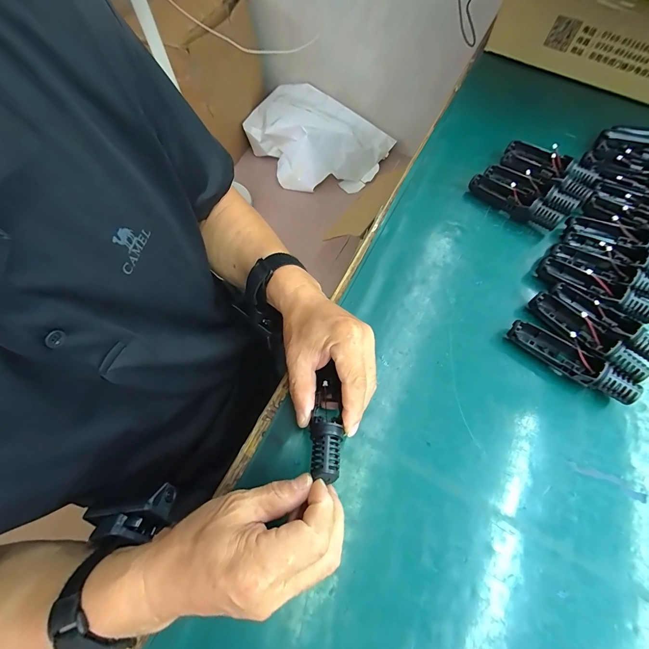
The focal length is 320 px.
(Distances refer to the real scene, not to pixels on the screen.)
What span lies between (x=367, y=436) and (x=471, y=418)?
0.107 metres

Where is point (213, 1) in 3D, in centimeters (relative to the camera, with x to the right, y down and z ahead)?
(-43.4, -125.8, 123.6)

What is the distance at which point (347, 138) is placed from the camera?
1433 millimetres

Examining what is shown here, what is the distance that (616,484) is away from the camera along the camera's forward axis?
0.295m

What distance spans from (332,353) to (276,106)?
157.8 cm

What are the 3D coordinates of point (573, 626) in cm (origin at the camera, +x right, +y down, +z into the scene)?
(19.5, 23.6, 24.9)

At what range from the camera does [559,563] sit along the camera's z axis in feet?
0.877

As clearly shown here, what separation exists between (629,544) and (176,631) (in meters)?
0.382

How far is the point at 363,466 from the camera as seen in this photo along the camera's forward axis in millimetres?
301

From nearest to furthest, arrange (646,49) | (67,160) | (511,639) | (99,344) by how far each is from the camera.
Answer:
(67,160) → (99,344) → (511,639) → (646,49)

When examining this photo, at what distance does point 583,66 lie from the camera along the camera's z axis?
54.8 centimetres

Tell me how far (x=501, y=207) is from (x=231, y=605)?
0.504 metres

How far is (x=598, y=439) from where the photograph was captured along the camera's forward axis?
311mm

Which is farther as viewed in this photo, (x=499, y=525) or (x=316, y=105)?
(x=316, y=105)

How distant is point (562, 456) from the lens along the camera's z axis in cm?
30.5

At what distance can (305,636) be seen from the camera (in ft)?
0.805

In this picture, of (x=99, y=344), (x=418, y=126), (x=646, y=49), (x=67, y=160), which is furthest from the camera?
(x=418, y=126)

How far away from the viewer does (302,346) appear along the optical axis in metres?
0.284

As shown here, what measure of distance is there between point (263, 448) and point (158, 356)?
130 millimetres

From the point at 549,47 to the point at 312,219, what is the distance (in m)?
1.104

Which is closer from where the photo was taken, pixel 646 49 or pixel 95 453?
pixel 95 453

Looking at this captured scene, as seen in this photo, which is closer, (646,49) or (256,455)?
(256,455)

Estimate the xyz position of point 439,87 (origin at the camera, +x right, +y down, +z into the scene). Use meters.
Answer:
(0.460, -0.950, 1.272)
